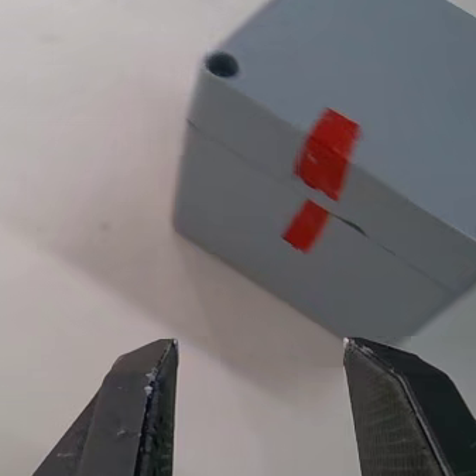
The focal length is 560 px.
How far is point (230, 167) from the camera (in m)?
0.146
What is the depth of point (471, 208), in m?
0.123
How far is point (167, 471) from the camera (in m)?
0.079
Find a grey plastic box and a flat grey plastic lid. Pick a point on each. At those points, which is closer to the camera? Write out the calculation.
Grey plastic box: at (322, 266), depth: about 15.4 cm
Flat grey plastic lid: at (384, 108), depth: about 13.2 cm
Compare the depths: 13.2 < 15.4
Closer to the camera: flat grey plastic lid
